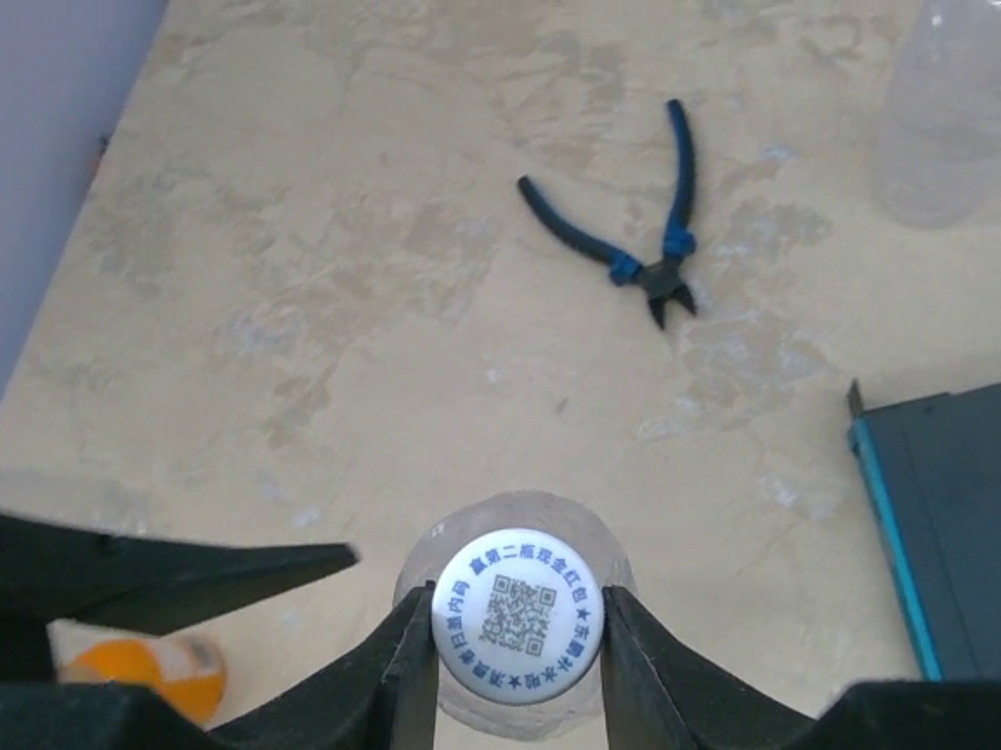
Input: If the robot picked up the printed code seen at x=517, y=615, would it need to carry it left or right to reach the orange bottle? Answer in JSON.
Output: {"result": "left"}
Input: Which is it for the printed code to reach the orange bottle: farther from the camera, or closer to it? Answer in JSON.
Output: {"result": "farther"}
